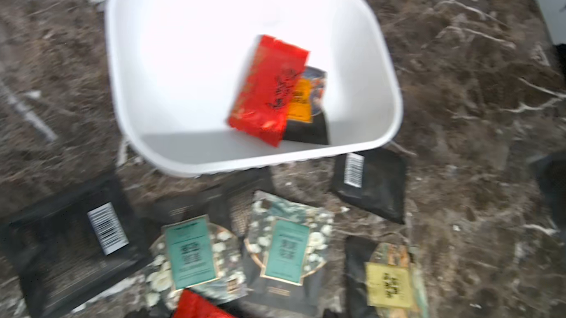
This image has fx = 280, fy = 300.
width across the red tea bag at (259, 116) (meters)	0.046
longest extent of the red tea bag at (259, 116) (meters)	0.101
